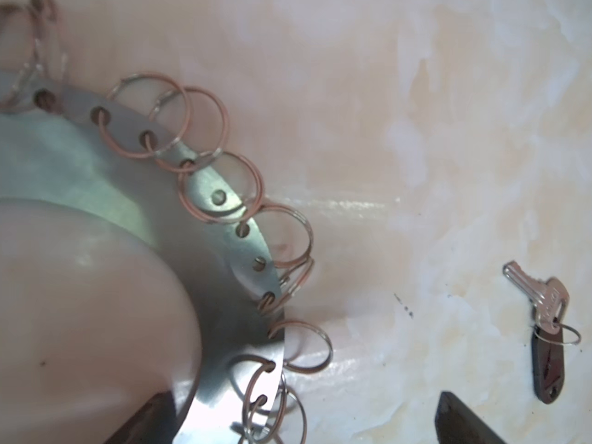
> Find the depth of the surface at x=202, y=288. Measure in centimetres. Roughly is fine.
10 centimetres.
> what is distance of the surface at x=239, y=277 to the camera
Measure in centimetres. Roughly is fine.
10 centimetres.
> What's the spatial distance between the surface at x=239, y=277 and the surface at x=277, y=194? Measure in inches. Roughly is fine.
1 inch.
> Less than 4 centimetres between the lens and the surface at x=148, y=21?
No.
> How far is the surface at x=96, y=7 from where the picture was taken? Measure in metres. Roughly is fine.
0.08 metres.
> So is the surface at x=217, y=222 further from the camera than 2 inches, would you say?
Yes.
